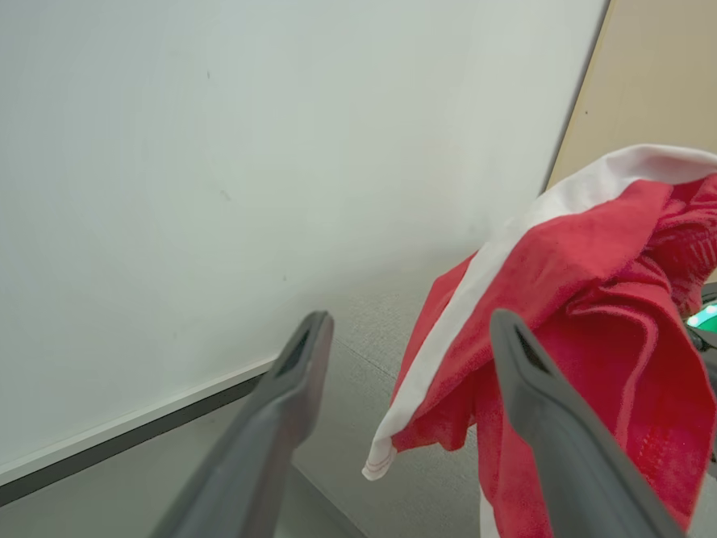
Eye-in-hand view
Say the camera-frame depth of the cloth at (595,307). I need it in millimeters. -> 122
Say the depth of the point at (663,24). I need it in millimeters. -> 1034
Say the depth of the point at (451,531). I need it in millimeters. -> 397
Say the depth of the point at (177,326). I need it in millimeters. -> 654
